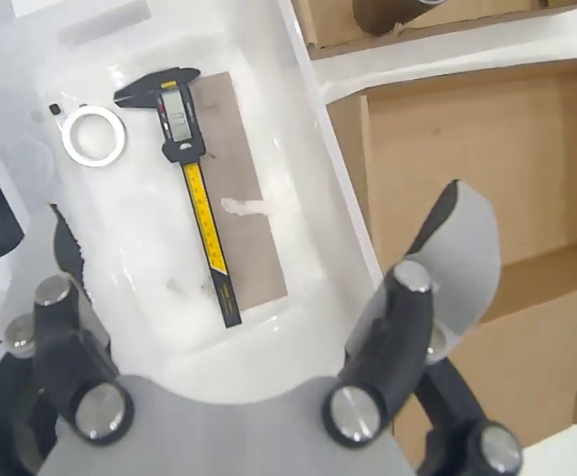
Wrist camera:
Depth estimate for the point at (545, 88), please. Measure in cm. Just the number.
36.8
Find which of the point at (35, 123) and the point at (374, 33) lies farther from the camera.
point at (374, 33)
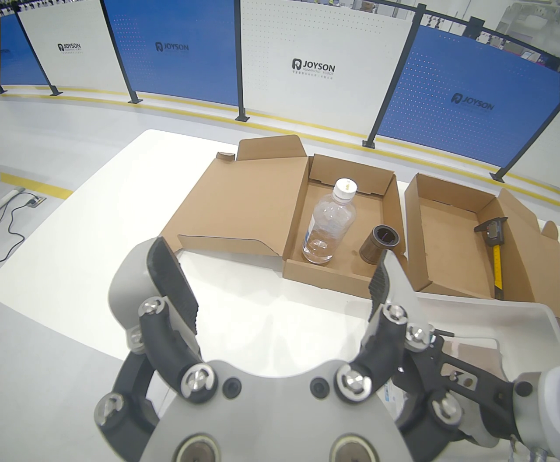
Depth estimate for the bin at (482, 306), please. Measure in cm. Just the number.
30.2
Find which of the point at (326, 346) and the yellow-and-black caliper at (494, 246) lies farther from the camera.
yellow-and-black caliper at (494, 246)
